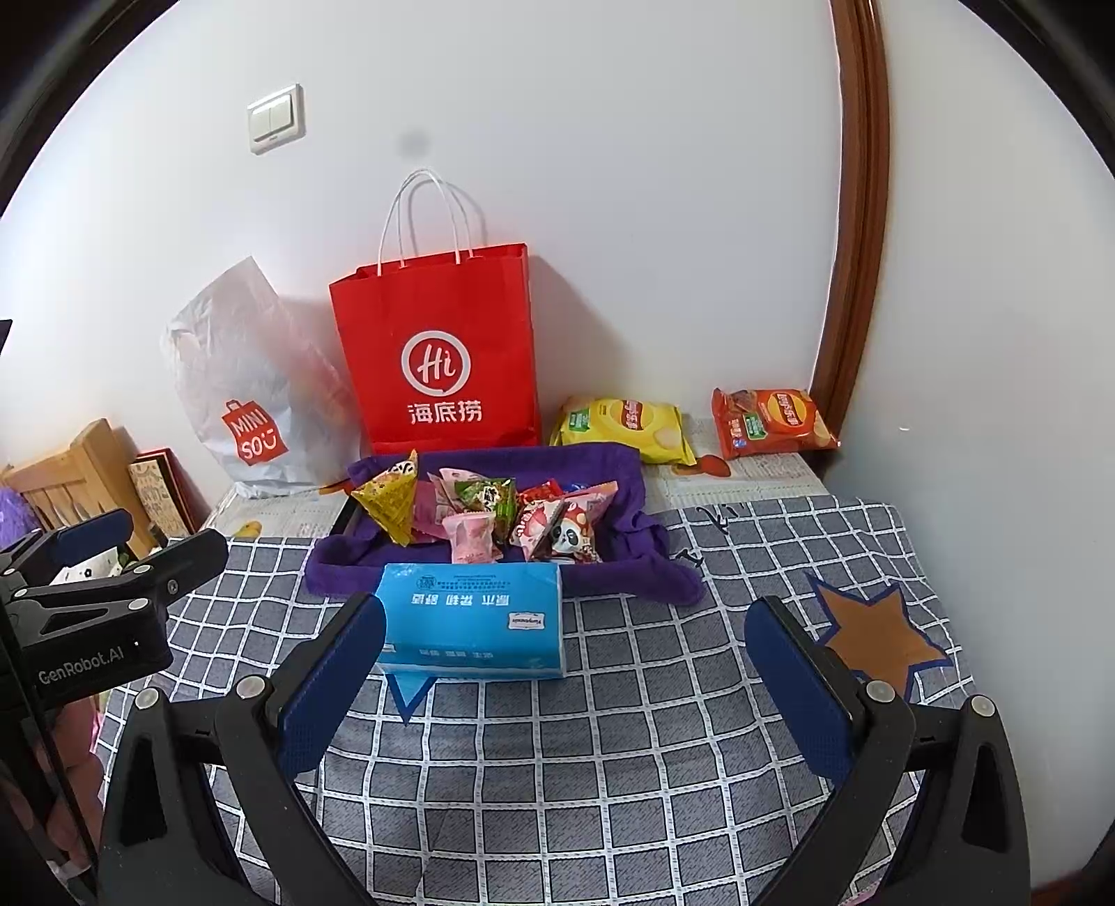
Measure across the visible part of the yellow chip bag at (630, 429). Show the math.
True size ≈ 17.1 cm
Edge pixels: (557, 421), (684, 436)
Size in the image = sqrt((684 - 557)^2 + (436 - 421)^2) = 128 px
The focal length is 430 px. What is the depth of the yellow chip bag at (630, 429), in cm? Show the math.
Depth = focal length * true size / size in the image = 430 * 17.1 / 128 = 57.4 cm
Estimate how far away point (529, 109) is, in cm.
37.6
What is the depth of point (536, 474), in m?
0.533
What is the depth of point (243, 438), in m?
0.468
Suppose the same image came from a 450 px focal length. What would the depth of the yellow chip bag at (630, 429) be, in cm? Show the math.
Depth = focal length * true size / size in the image = 450 * 17.1 / 128 = 60.1 cm
